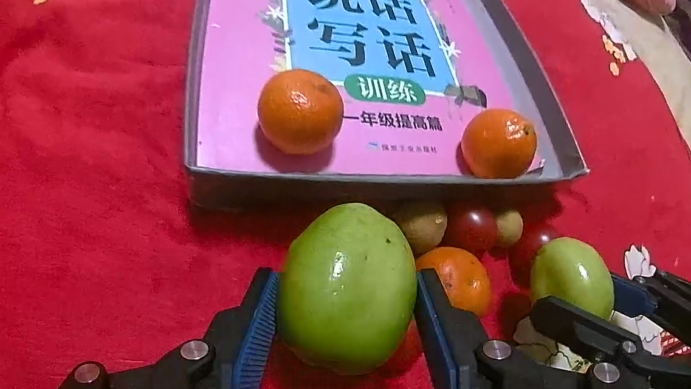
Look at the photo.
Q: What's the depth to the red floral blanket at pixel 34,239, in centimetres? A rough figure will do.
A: Estimated at 12 cm.
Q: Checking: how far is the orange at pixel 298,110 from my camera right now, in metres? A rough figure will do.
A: Estimated at 0.15 m.
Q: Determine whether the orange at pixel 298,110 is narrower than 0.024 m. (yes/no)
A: no
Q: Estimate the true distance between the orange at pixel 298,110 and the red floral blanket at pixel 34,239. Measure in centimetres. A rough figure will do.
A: roughly 13 cm
